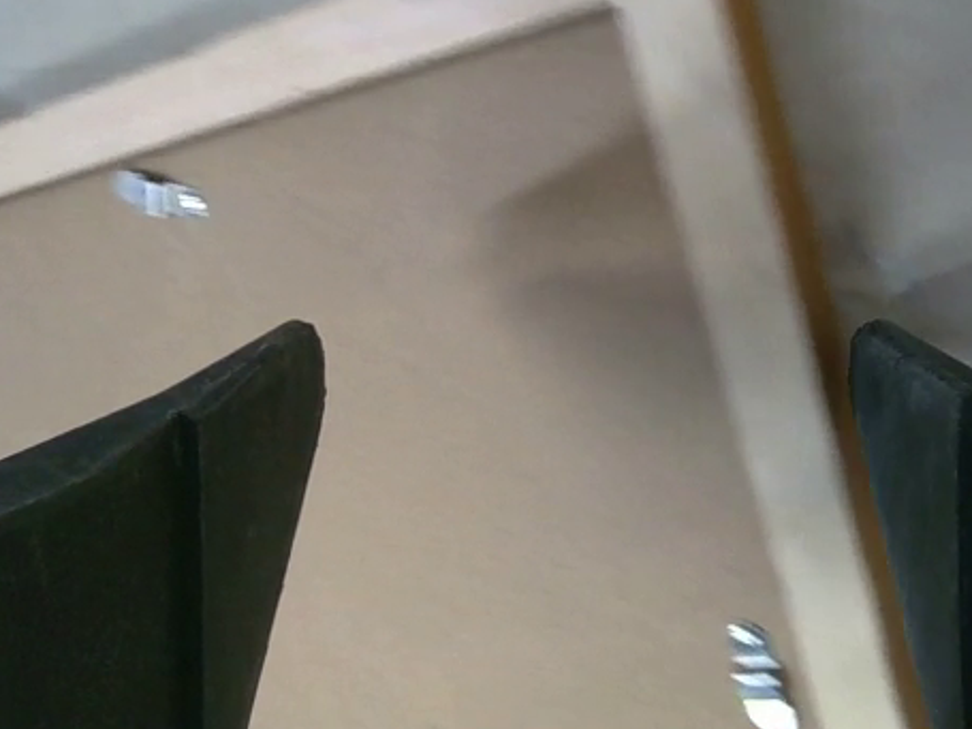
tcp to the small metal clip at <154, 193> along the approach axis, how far 6.0 cm
